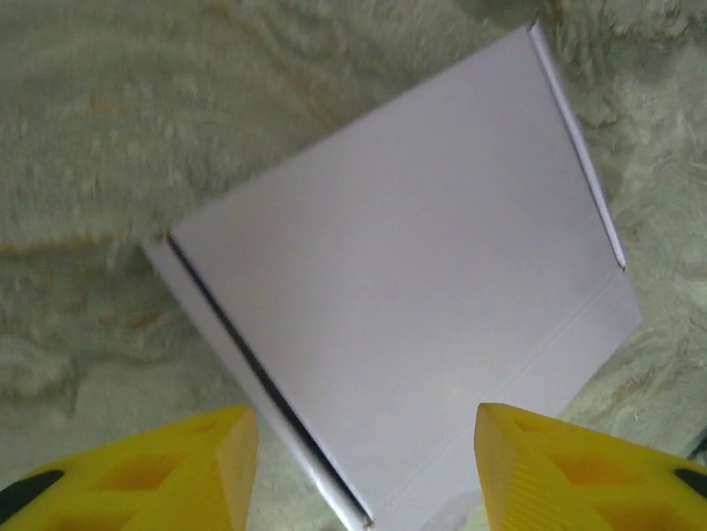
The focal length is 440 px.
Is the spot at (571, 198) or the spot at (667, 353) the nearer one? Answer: spot at (571, 198)
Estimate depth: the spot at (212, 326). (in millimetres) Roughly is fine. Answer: 148
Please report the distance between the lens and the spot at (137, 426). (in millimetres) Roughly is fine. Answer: 175
